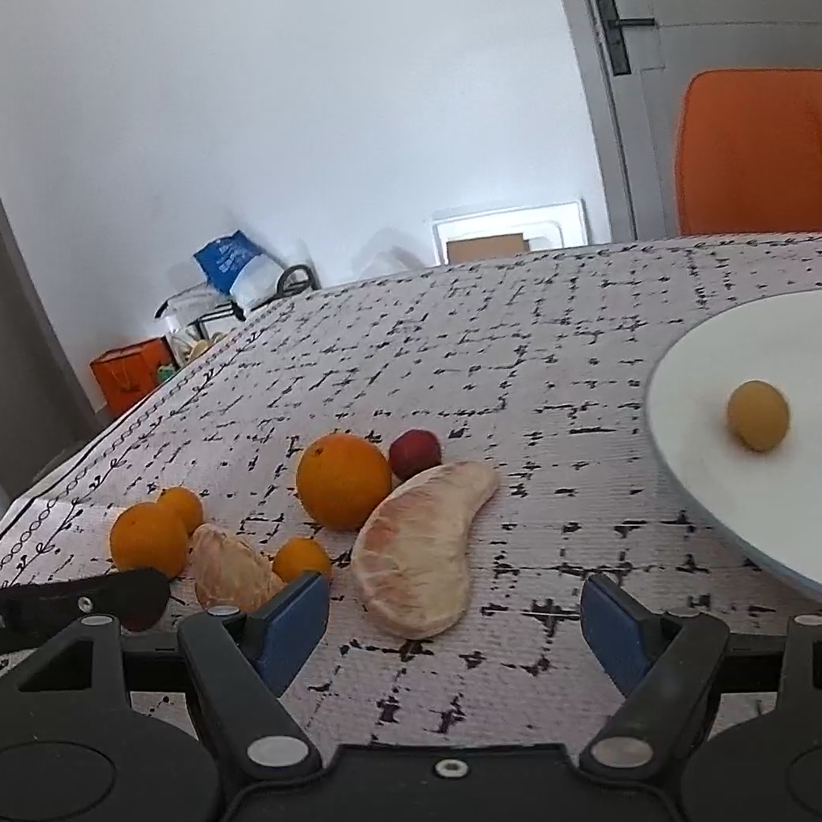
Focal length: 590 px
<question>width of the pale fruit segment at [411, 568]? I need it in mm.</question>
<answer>38 mm, roughly.</answer>
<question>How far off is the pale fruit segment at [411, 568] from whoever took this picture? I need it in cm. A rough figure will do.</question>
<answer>20 cm or so.</answer>
